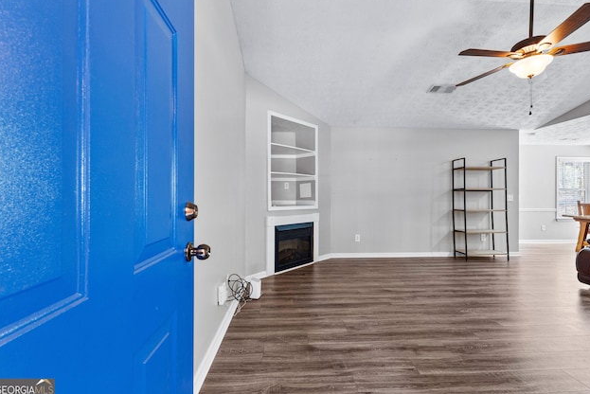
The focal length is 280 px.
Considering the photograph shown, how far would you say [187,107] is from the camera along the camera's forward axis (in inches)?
34.6

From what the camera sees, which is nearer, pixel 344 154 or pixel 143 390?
pixel 143 390

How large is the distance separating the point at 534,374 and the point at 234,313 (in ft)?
7.22

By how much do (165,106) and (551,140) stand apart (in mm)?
8232

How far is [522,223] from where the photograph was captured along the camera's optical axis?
6.78 m

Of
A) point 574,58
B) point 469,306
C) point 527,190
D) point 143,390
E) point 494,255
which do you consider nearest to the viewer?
point 143,390

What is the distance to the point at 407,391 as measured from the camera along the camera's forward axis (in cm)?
159

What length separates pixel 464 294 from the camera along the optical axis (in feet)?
10.5

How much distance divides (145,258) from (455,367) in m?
2.04

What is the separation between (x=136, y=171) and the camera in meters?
0.57

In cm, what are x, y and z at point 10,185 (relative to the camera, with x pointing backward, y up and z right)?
(-31, 1, -31)

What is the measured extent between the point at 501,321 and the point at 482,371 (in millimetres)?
956

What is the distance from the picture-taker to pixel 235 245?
8.82ft

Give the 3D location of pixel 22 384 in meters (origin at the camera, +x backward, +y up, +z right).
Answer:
(-0.31, -0.20, -0.30)

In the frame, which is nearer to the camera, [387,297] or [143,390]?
[143,390]

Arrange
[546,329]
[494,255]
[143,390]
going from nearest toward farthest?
1. [143,390]
2. [546,329]
3. [494,255]

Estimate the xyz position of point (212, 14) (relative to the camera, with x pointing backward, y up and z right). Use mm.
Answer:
(-1884, 1217, -549)

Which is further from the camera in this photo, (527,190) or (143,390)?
(527,190)

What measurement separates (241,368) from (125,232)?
1.61m

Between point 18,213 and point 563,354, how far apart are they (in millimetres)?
2942

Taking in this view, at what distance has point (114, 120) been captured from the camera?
0.49m

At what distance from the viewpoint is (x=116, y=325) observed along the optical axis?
498 mm

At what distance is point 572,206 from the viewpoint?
6.86 metres
